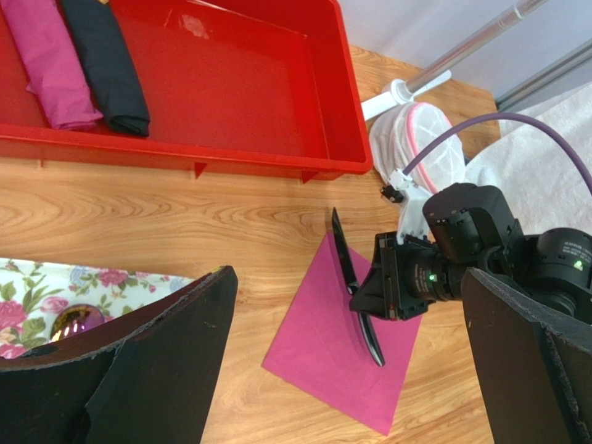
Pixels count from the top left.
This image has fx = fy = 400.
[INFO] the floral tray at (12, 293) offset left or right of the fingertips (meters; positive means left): 0.29
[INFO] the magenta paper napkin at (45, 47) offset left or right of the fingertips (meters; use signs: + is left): 0.30
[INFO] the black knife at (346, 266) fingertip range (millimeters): 398
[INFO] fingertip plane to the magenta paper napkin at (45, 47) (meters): 0.30
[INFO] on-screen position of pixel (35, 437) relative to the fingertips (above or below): below
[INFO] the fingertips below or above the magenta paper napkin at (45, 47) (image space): below
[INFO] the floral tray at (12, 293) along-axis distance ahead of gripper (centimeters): 9
